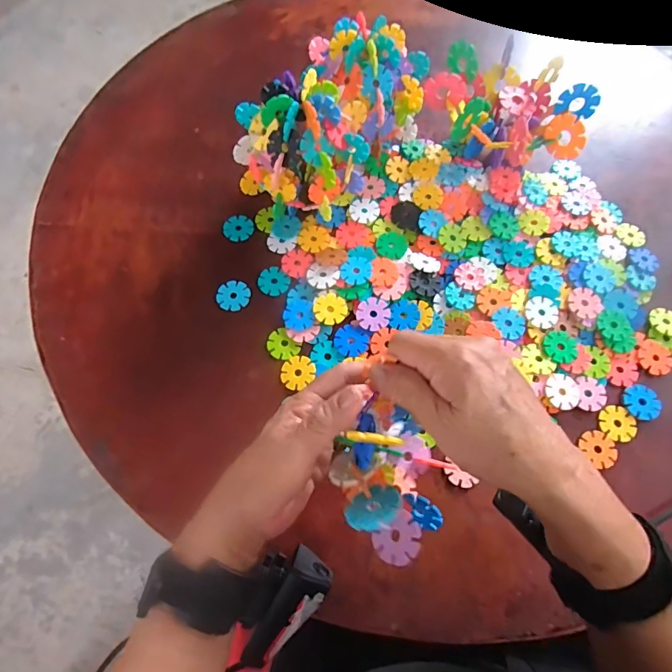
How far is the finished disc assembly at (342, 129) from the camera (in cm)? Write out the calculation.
Opposite edges: (243, 192), (407, 47)
Physical size ≈ 21.3 cm
Size in pixels = √((407 - 243)² + (192 - 47)²) = 219 px
Focal length ≈ 450 px
Depth = focal length × physical size / size in pixels = 450 × 21.3 / 219 = 43.8 cm
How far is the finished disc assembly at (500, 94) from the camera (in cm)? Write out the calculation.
Opposite edges: (424, 100), (600, 100)
Physical size ≈ 19.3 cm
Size in pixels = 600 - 424 = 176 px
Depth = focal length × physical size / size in pixels = 450 × 19.3 / 176 = 49.3 cm
